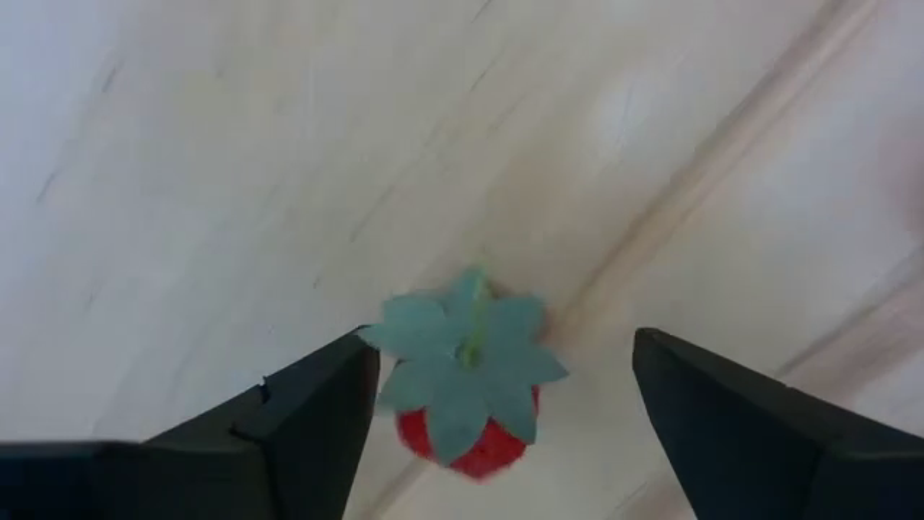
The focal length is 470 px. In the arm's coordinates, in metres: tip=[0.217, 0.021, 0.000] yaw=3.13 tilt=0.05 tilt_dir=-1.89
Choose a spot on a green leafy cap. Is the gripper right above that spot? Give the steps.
Green leafy cap: at (465, 379)
Where the gripper would land: (509, 345)
Error right in the image ≈ -0.011 m
Error up in the image ≈ -0.001 m
Image right, in the arm's axes = (cos(yaw), sin(yaw)) = (cos(3.13), sin(3.13)) = (-1.000, 0.012)
Image up, in the arm's axes = (-sin(yaw), cos(yaw)) = (-0.012, -1.000)
Move = error right × image right + error up × image up = -0.011 × (-1.000, 0.012) + (-0.001) × (-0.012, -1.000) = (0.011, 0.001) m
New position = tip + move = (0.217, 0.021) + (0.011, 0.001) = (0.228, 0.022) m
Length of the move = √(0.011² + 0.001²) = 0.011 m
Lined up (within 0.02 m)? 0.011 < 0.02, so yes
